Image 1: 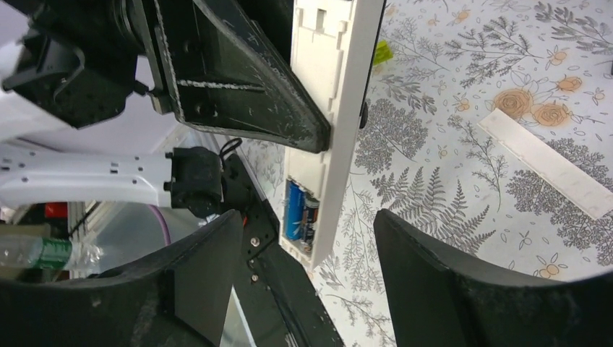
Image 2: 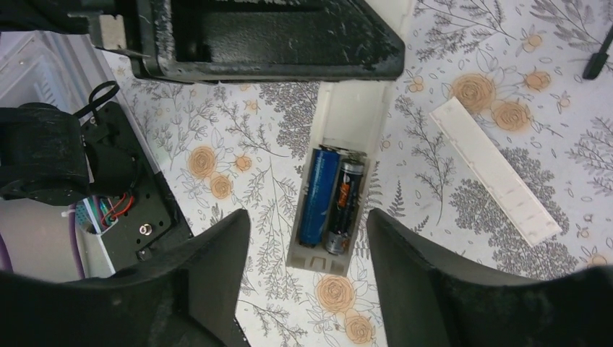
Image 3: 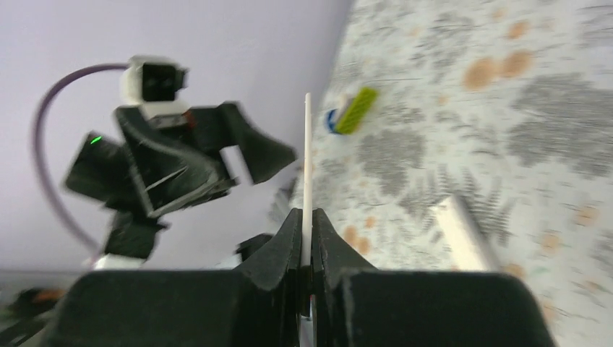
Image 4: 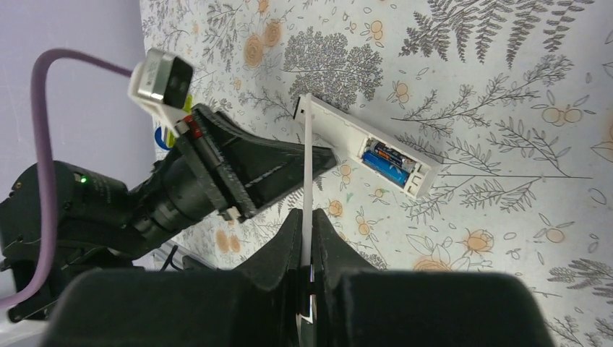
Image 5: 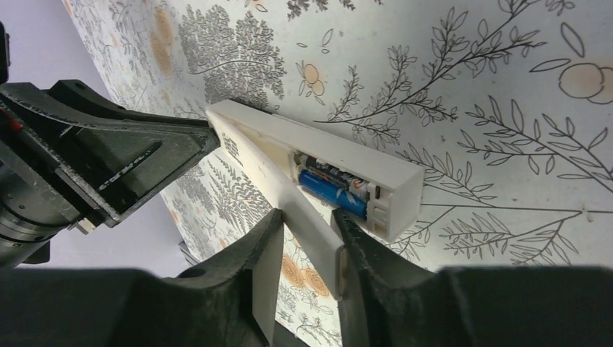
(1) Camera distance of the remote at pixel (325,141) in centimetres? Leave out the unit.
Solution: 15.4
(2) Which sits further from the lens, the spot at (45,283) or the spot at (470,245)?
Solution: spot at (470,245)
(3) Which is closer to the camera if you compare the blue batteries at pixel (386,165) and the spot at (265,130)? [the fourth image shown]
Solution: blue batteries at pixel (386,165)
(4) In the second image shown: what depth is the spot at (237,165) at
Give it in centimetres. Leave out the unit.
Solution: 36.4
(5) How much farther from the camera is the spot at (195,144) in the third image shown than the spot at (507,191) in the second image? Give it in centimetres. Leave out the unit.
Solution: 4.6
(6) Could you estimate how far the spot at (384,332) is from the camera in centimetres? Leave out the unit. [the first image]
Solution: 35.9
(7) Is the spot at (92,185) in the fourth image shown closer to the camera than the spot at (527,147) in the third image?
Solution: Yes
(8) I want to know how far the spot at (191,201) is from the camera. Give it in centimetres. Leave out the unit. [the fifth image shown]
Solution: 46.0
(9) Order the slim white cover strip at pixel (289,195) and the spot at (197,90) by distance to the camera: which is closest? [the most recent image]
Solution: slim white cover strip at pixel (289,195)
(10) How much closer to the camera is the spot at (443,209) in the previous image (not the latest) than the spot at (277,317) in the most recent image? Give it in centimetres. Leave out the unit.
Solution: 14.4
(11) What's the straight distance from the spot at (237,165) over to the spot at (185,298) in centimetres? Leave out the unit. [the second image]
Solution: 29.8
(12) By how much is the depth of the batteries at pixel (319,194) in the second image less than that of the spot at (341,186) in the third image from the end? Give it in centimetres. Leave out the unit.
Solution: 44.7
